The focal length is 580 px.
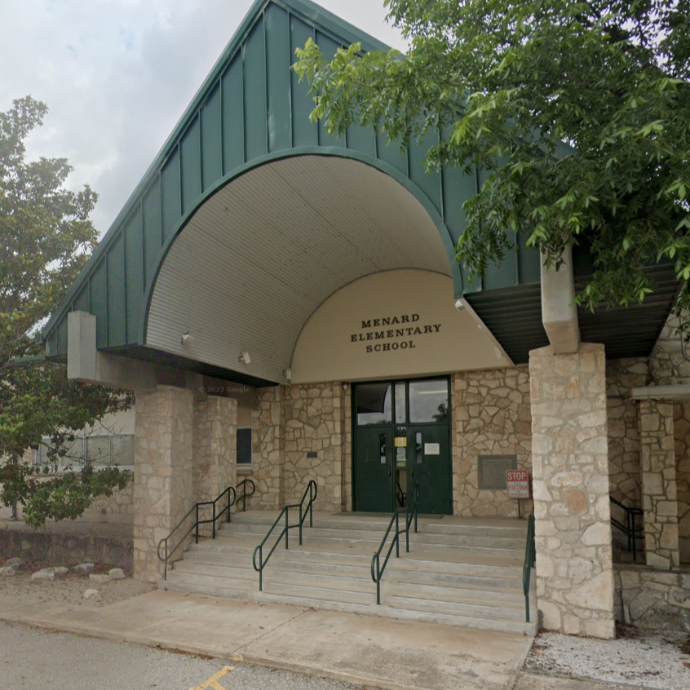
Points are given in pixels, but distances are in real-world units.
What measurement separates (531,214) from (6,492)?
33.8 feet

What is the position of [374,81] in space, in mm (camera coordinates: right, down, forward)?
(290, -2549, 5710)

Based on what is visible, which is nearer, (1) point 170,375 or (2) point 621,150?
(2) point 621,150

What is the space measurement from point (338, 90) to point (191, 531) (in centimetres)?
777

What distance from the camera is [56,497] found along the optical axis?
966cm

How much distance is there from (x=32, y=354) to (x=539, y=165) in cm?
956

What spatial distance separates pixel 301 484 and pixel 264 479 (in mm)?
819

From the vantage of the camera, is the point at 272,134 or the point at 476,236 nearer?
the point at 476,236

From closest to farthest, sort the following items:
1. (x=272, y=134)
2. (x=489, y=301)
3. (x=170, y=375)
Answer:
(x=489, y=301), (x=272, y=134), (x=170, y=375)

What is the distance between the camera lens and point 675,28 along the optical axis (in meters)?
5.35

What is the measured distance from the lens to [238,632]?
696 centimetres

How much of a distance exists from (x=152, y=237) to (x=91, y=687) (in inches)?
246

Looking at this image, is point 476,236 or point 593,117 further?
point 476,236

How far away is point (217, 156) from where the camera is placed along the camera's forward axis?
29.5 feet

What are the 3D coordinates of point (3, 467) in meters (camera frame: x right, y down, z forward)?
(-6.27, 2.26, 10.68)

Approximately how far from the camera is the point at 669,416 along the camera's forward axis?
8.48 meters

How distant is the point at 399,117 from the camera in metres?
5.94

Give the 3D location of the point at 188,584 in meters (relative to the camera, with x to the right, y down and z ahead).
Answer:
(-2.47, 3.80, 9.11)

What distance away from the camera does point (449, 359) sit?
1150 cm

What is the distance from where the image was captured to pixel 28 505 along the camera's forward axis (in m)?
10.0

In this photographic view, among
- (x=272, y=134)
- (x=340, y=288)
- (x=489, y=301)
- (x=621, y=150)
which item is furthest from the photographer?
(x=340, y=288)

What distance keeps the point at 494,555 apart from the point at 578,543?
1.98m

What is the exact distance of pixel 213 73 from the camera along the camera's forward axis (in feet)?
30.3
